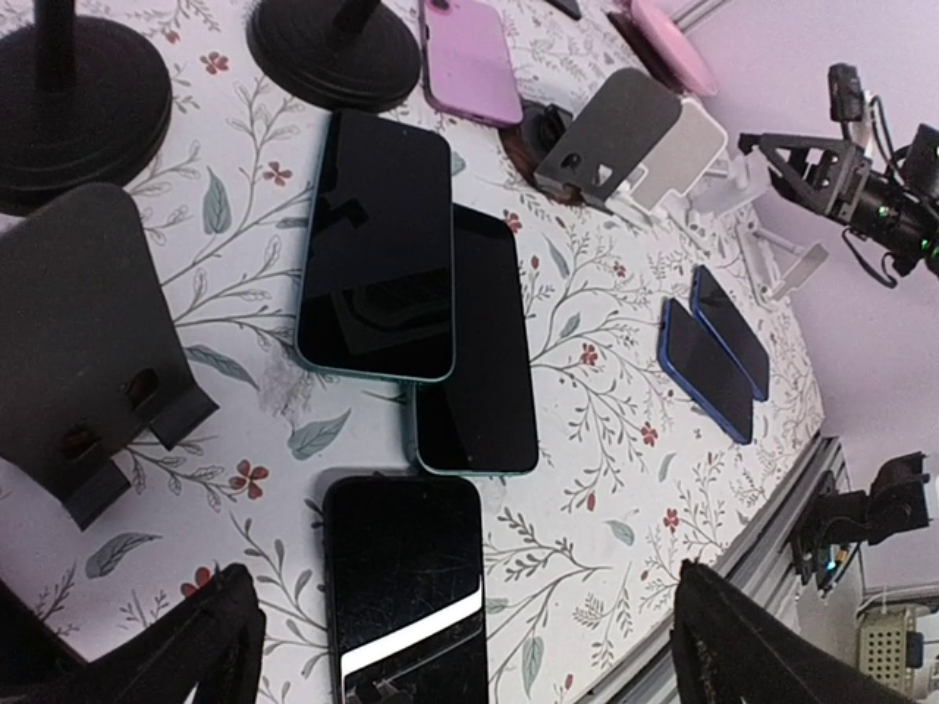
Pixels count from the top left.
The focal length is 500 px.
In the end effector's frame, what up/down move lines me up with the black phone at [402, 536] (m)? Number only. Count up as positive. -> -0.066
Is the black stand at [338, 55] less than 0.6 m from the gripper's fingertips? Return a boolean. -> true
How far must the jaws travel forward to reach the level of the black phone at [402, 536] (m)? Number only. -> 0.078
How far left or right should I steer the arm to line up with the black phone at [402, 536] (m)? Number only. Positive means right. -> -0.026
